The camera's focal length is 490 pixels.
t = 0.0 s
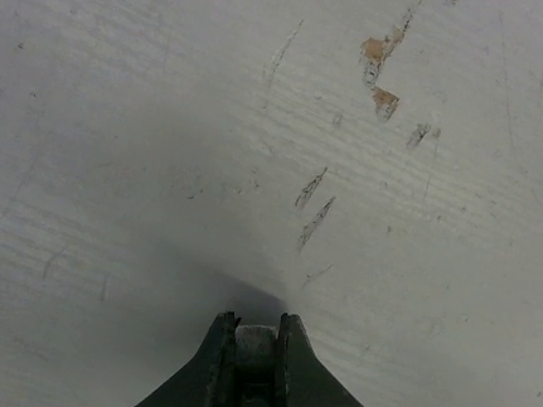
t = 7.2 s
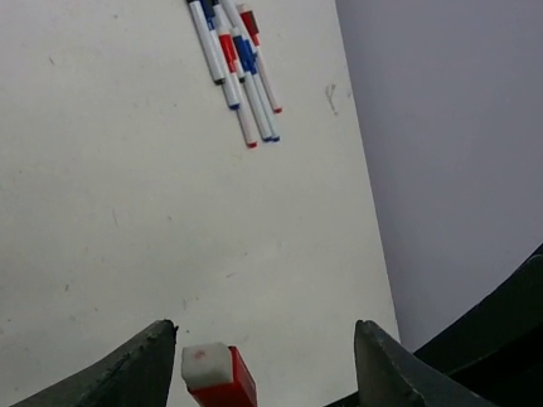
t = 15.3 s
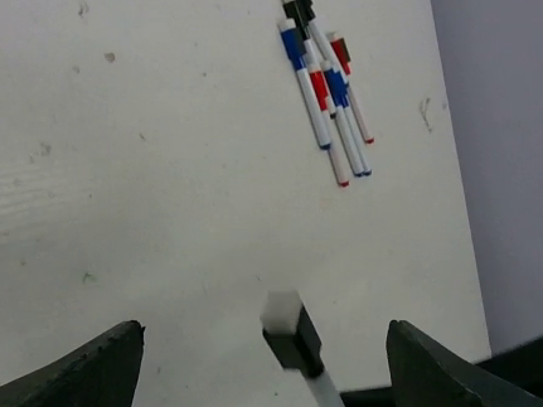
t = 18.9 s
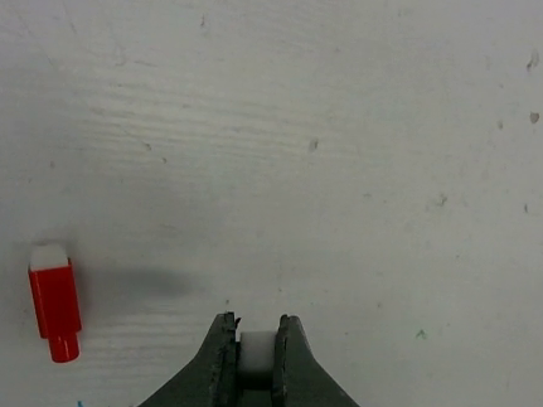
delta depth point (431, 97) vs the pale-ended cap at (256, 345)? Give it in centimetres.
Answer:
About 9.5 cm.
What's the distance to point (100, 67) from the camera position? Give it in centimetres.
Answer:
About 16.7 cm.
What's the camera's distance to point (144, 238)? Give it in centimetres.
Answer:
About 18.0 cm.
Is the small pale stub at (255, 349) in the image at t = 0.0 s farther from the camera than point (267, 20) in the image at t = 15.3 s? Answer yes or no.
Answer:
No.
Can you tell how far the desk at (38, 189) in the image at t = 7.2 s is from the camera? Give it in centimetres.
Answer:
About 28.8 cm.
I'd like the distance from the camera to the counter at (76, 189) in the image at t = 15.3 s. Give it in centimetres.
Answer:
About 26.4 cm.
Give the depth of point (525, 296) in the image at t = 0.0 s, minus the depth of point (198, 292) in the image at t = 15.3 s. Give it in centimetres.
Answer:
-15.3 cm.
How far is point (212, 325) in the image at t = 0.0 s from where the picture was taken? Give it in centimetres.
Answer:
About 13.5 cm.
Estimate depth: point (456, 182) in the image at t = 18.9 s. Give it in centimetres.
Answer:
About 23.4 cm.
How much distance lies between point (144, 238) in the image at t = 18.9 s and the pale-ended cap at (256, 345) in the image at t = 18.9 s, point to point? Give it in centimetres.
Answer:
About 7.3 cm.
